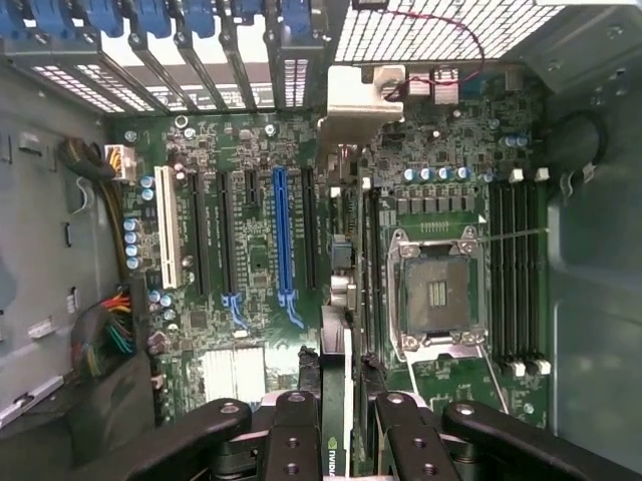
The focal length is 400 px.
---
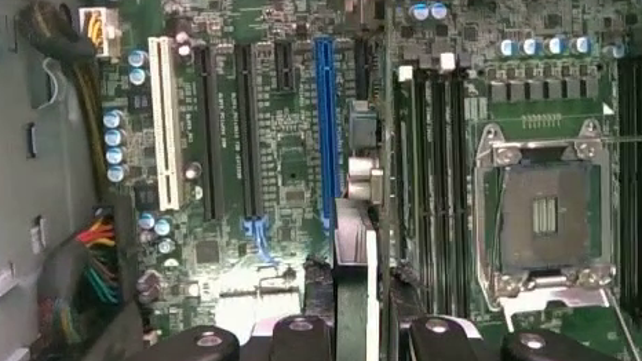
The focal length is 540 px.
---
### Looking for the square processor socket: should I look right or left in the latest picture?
right

